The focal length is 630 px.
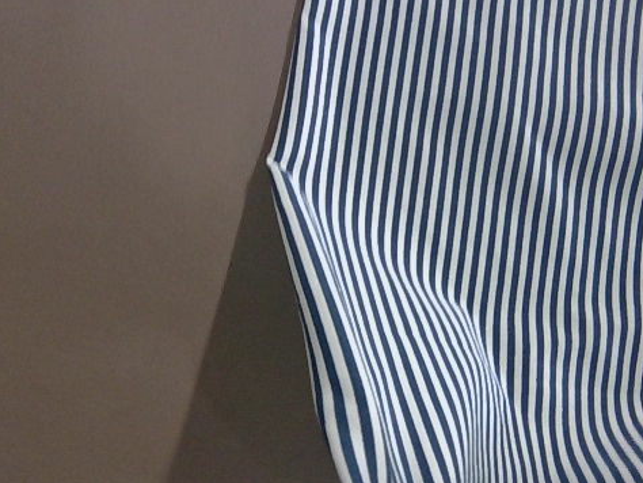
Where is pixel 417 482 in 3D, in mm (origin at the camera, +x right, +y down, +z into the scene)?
(29, 73, 192)

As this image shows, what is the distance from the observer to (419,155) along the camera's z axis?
0.909ft

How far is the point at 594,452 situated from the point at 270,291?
0.519ft

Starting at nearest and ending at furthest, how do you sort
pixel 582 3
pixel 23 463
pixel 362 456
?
1. pixel 362 456
2. pixel 23 463
3. pixel 582 3

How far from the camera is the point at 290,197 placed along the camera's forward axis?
260 millimetres

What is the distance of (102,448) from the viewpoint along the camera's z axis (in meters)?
0.260

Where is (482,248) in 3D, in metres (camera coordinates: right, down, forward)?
(0.071, 0.003, 0.279)

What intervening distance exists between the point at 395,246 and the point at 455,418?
0.264 feet

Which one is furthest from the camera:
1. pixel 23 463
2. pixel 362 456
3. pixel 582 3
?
pixel 582 3

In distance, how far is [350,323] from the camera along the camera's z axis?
0.660 ft

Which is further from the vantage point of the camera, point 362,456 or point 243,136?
point 243,136

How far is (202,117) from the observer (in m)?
0.268

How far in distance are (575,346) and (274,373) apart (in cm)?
13.7

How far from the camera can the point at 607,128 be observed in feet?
0.921

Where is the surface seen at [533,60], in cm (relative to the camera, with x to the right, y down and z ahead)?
(9.5, -8.1, 28.1)

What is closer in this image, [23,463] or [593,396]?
[23,463]

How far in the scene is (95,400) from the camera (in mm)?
260

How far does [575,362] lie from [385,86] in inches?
5.97

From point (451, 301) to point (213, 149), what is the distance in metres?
0.121

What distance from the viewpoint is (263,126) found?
27.0cm

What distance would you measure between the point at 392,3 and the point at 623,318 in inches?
6.99

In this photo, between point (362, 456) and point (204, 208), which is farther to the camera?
point (204, 208)

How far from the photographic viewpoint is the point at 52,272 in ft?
0.853
